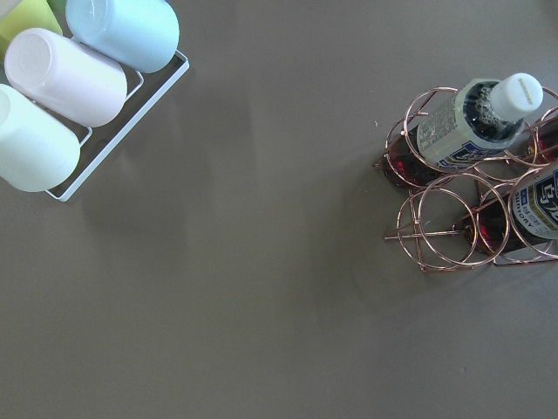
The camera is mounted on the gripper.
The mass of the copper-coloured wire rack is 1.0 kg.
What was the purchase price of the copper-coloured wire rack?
The purchase price of the copper-coloured wire rack cannot be determined from the photo.
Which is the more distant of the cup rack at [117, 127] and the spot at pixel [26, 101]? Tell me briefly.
The cup rack at [117, 127] is farther.
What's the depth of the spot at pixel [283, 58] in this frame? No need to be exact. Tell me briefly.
520 millimeters from the camera.
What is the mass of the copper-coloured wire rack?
The mass of the copper-coloured wire rack is 1.0 kg.
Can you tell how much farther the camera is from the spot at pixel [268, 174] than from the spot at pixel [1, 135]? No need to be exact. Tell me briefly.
I'd say 163 millimeters.
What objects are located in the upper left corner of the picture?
The objects in the upper left corner are pastel-coloured cups on a white rack.
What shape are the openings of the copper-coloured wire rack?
The openings of the copper-coloured wire rack are circular.
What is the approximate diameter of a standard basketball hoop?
A standard basketball hoop has a diameter of approximately 46 centimetres, or 18 inches.
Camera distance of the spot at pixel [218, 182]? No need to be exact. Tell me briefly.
It's about 484 millimeters away.
